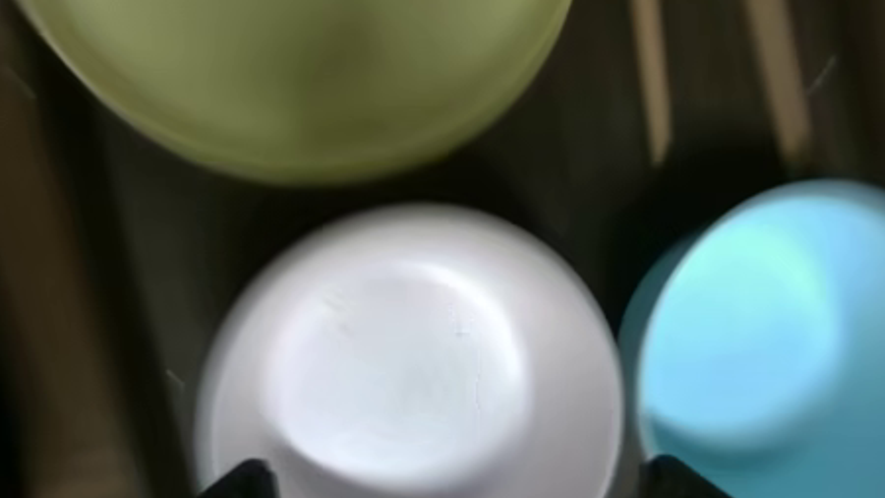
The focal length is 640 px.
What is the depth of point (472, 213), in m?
0.232
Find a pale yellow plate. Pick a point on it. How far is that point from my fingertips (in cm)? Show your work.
Where the fingertips would meet: pixel (446, 490), depth: about 9.5 cm
Pale yellow plate: pixel (292, 28), depth: about 21.9 cm
Forward = object depth - fingertip depth = 21.9 - 9.5 = 12.4 cm
Right of the fingertips: about -5.5 cm
Down from the fingertips: about -11.5 cm
Straight-line distance = sqrt(forward^2 + right^2 + down^2) = sqrt(12.4^2 + (-5.5)^2 + (-11.5)^2) = 17.8 cm
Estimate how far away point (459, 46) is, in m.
0.227
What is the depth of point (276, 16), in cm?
21.8
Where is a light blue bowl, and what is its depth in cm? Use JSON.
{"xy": [803, 353], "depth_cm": 25.1}
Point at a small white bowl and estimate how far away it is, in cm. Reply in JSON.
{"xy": [408, 392], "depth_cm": 22.1}
